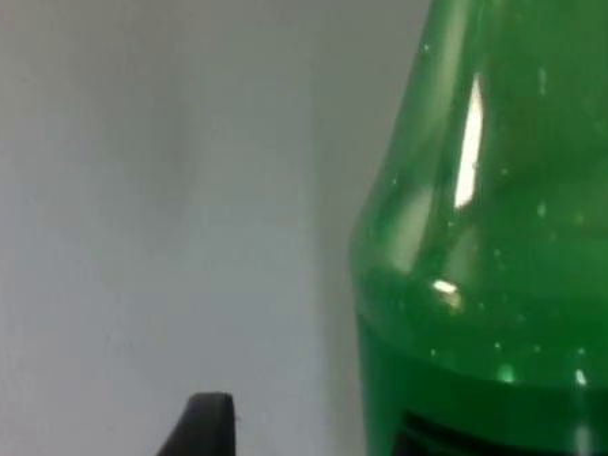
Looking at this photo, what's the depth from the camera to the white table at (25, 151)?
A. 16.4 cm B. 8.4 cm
A. 16.4 cm

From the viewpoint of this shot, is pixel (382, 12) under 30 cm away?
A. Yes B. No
A. Yes

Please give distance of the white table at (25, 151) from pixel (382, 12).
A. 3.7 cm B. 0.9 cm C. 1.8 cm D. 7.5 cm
D. 7.5 cm

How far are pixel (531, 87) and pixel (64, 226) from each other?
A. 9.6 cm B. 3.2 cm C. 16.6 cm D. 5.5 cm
A. 9.6 cm

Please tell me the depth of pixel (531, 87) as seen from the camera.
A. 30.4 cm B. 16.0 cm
B. 16.0 cm

